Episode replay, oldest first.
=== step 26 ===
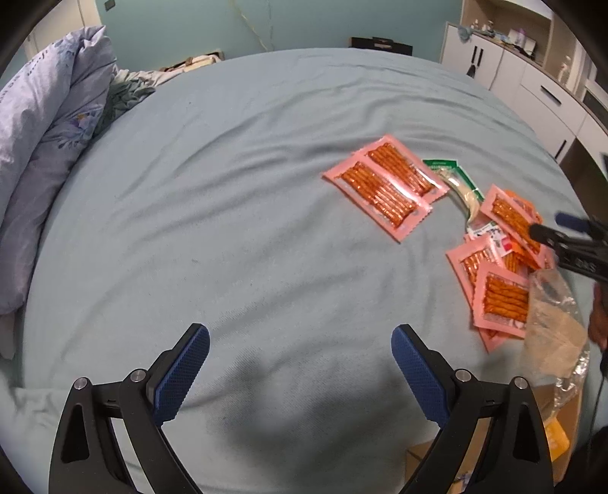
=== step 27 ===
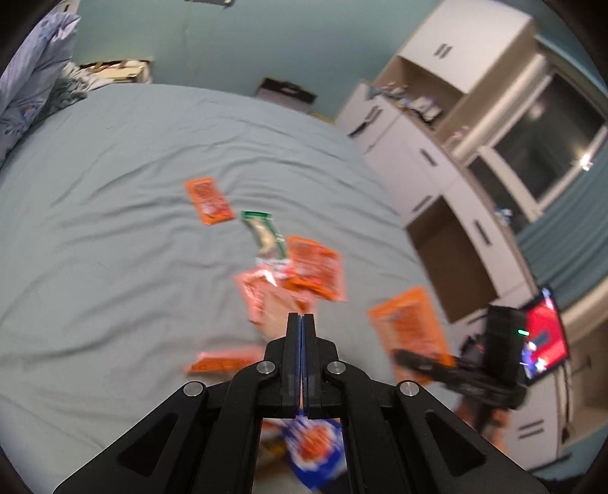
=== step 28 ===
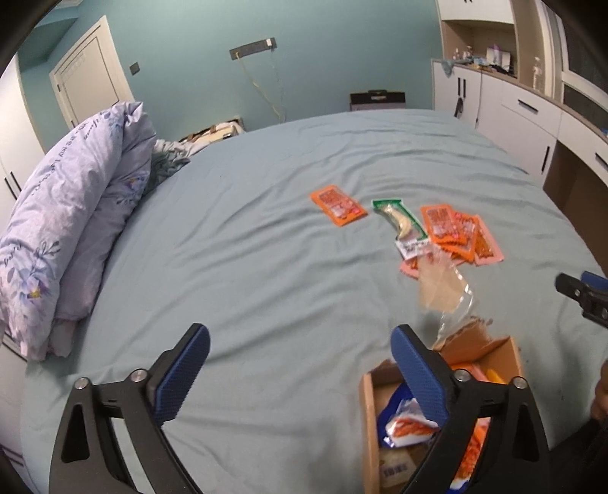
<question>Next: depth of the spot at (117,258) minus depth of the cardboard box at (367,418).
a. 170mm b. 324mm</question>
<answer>b.</answer>
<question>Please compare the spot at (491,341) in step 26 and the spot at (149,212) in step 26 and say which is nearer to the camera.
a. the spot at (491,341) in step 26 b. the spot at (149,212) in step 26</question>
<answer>a.</answer>
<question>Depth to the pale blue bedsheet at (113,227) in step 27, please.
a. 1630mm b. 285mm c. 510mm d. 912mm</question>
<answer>b.</answer>
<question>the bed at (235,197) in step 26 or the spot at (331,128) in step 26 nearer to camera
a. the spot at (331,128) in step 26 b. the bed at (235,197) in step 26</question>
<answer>b.</answer>
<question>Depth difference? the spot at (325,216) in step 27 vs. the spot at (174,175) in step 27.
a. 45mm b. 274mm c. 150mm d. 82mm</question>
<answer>c.</answer>
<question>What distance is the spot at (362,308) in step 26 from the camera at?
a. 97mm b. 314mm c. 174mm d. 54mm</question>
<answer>c.</answer>
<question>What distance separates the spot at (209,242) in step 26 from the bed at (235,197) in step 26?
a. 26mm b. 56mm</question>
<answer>b.</answer>
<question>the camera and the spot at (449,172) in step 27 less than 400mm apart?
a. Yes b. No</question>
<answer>b.</answer>
